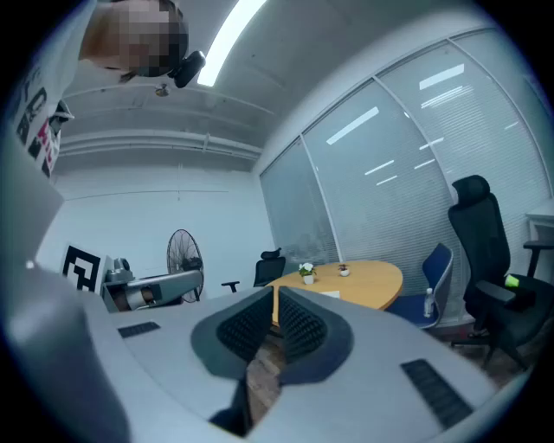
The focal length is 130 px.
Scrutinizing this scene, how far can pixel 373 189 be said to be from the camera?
3.313ft

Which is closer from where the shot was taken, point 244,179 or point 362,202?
point 362,202

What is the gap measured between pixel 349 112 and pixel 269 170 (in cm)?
143.5

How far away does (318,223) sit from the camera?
4.912 ft

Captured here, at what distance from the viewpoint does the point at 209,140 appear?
5.244 feet

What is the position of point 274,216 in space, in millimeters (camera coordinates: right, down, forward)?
(-79, -73, 2087)

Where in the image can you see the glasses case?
[331,294]

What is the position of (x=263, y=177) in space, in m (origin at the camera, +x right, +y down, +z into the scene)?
(-0.290, -0.781, 2.264)

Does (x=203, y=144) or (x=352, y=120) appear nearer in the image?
(x=352, y=120)

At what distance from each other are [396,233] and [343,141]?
1023mm

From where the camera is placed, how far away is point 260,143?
88.43 inches

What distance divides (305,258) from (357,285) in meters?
1.055

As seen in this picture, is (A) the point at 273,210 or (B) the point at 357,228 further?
(A) the point at 273,210

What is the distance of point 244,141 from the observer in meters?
2.416

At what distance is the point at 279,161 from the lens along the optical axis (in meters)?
1.928

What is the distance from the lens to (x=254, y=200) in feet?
7.800

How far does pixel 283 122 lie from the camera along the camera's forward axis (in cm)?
176.9

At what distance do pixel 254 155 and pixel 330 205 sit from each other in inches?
67.78
